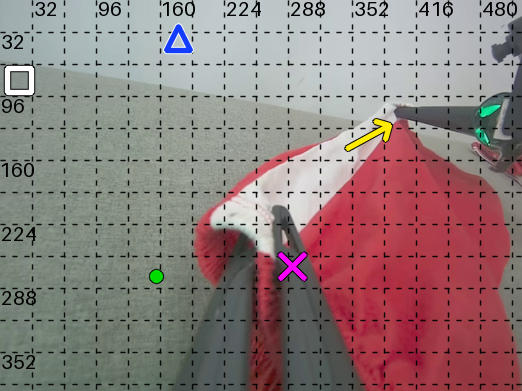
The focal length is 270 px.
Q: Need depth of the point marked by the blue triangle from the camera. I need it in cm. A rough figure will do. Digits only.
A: 42
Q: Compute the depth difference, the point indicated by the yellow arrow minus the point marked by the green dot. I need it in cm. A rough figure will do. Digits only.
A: 15
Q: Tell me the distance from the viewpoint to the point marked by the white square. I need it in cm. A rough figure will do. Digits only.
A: 24
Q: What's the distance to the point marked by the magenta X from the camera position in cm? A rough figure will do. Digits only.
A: 7
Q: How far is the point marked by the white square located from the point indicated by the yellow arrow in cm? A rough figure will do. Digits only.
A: 36
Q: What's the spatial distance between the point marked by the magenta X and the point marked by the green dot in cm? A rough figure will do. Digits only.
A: 9
